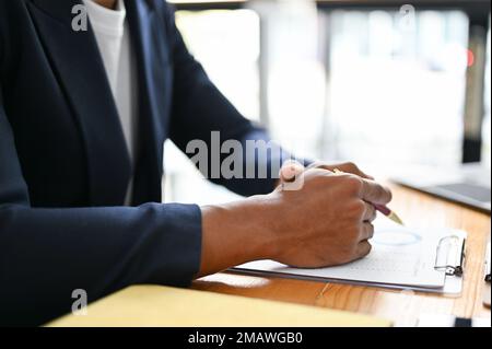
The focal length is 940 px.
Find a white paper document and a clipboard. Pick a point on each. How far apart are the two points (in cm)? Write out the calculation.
White paper document: at (382, 263), depth ~ 108.4 cm
Clipboard: at (342, 274), depth ~ 104.9 cm
Gap across the image ~ 5.0 cm
Depth gap = 108.4 - 104.9 = 3.5 cm
Total distance = sqrt(gap across the image**2 + depth gap**2) = sqrt(5.0**2 + 3.5**2) = 6.1 cm
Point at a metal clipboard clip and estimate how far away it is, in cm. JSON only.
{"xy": [451, 255], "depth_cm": 110.7}
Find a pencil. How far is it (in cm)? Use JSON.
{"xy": [383, 209], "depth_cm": 119.3}
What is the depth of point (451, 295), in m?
1.000
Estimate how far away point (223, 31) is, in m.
2.090
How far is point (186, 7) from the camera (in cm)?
196.0
